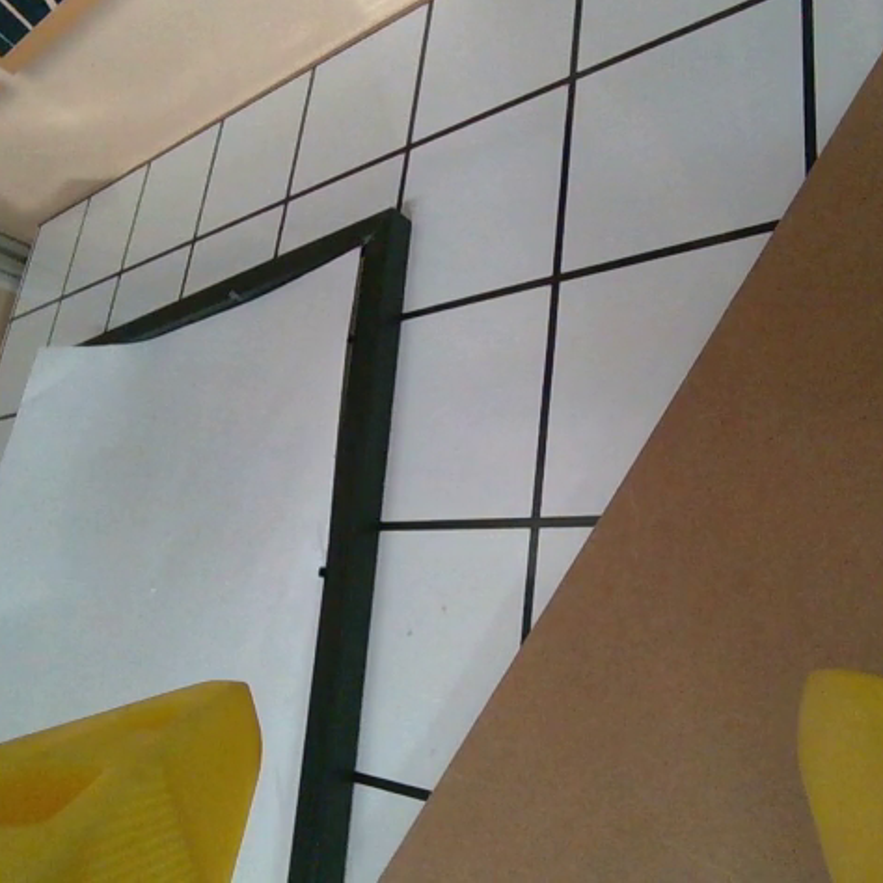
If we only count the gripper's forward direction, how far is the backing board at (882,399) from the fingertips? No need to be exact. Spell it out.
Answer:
one hundred twenty-eight millimetres
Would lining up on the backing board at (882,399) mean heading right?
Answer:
yep
